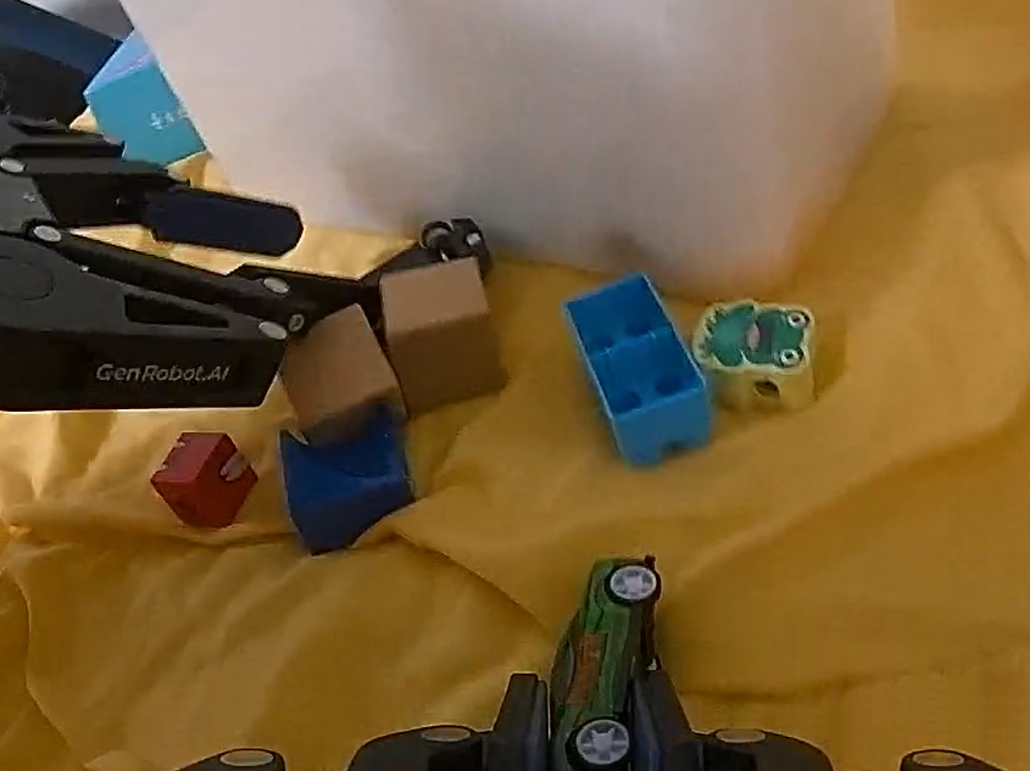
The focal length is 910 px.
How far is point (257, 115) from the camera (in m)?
0.290
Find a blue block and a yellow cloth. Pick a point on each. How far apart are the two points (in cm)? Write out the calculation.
Blue block: pixel (348, 489), depth ~ 22.3 cm
Yellow cloth: pixel (964, 519), depth ~ 18.8 cm
Difference across the image ~ 14.3 cm
Depth difference = 22.3 - 18.8 = 3.5 cm
Total distance = sqrt(difference across the image**2 + depth difference**2) = sqrt(14.3**2 + 3.5**2) = 14.7 cm
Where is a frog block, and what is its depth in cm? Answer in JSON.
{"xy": [755, 353], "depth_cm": 22.1}
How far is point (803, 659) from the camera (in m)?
0.177
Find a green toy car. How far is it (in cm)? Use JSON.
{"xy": [597, 700], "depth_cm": 12.8}
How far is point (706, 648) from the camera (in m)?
0.185
